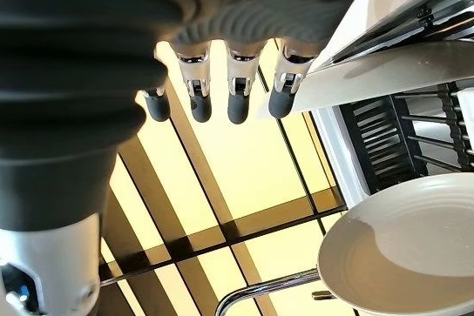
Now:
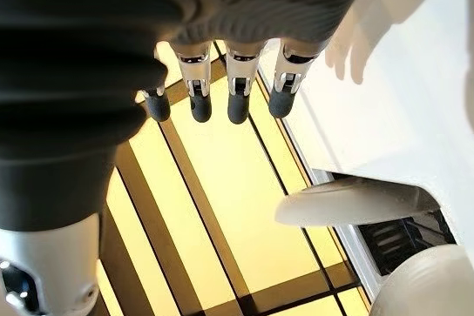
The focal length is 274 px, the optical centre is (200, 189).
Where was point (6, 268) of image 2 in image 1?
on the gripper
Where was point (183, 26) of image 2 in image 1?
on the gripper
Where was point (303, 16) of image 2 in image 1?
on the gripper
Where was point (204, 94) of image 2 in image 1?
on the gripper
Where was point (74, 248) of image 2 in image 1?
on the gripper
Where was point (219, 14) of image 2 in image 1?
on the gripper
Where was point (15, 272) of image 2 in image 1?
on the gripper
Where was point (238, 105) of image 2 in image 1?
on the gripper
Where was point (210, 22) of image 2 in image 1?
on the gripper
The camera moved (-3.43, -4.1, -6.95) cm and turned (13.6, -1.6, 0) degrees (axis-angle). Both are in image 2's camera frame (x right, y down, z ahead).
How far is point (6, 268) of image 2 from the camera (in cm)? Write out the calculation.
Same point in image 1: it moves with the camera, so can't triangulate
Depth ~ 6.1 cm
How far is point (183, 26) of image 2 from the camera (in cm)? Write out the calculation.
Same point in image 1: it moves with the camera, so can't triangulate
Depth ~ 6.8 cm
